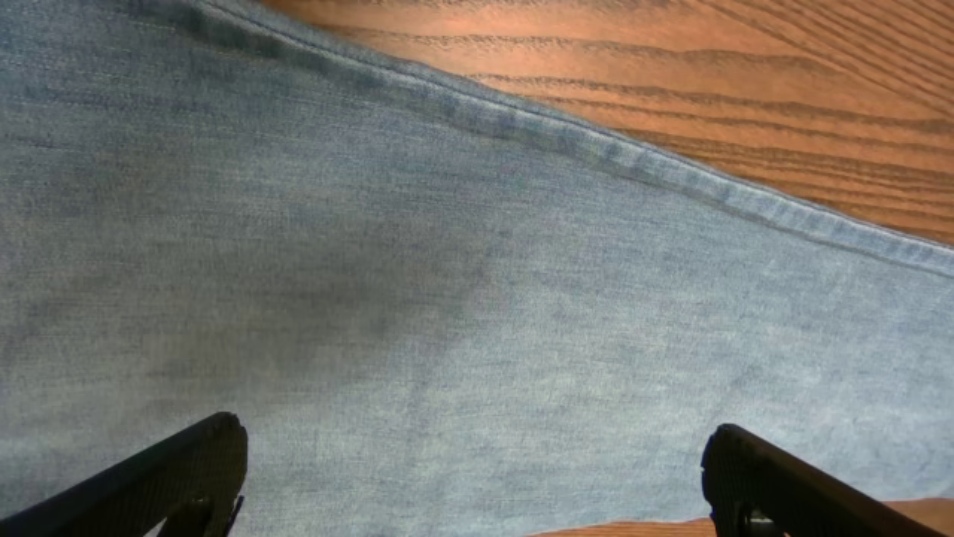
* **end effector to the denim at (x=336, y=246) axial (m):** 0.107
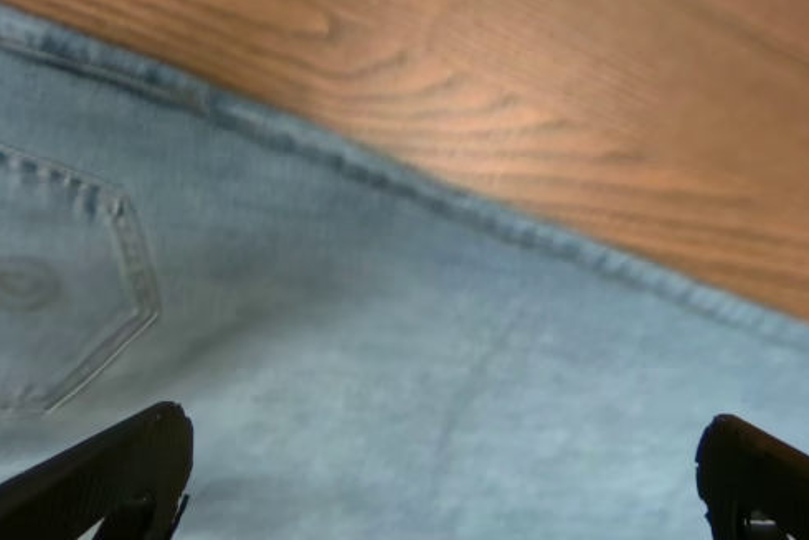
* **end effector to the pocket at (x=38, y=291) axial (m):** 0.144
